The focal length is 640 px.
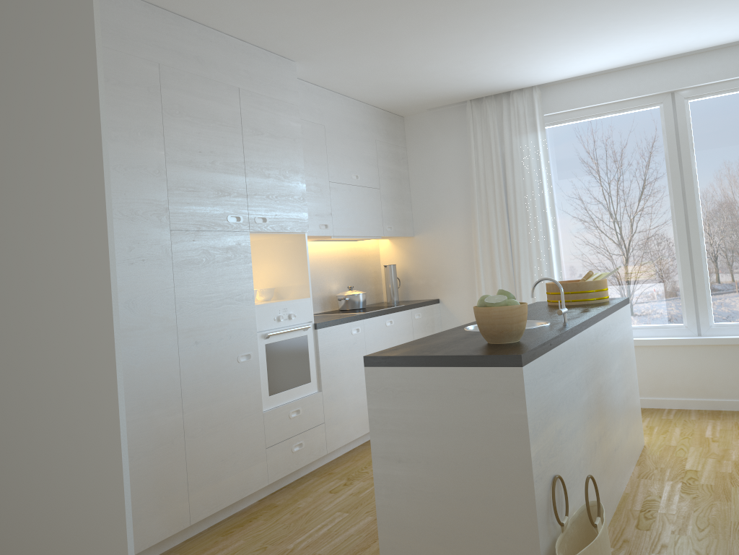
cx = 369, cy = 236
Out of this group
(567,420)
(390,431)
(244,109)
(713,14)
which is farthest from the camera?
(713,14)

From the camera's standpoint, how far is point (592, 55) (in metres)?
4.71

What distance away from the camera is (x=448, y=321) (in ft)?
19.3

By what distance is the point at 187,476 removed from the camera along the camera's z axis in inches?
124

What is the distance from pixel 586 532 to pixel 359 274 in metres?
3.68

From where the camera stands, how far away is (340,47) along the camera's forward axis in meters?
4.09

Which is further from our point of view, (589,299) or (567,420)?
(589,299)

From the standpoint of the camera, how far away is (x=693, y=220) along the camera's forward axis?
4.94m

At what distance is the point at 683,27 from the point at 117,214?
148 inches

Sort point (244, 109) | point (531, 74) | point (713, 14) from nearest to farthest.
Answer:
point (244, 109), point (713, 14), point (531, 74)

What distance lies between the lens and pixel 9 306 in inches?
77.6

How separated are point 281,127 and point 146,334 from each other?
1660mm

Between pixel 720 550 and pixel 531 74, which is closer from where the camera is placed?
pixel 720 550

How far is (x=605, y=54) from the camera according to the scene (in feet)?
15.5

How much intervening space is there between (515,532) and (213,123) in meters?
2.55

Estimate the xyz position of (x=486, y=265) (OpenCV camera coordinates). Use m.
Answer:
(1.03, 0.25, 5.65)

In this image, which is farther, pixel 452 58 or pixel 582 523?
pixel 452 58

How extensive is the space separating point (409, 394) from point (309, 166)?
268 centimetres

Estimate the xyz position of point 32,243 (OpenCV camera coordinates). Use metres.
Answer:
(-1.01, 0.02, 1.92)

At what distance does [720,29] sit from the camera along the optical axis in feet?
14.4

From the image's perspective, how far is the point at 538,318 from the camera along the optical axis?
3.26 m

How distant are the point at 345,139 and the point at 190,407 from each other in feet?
8.66

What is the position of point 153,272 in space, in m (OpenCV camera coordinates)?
(-1.04, 0.17, 3.08)
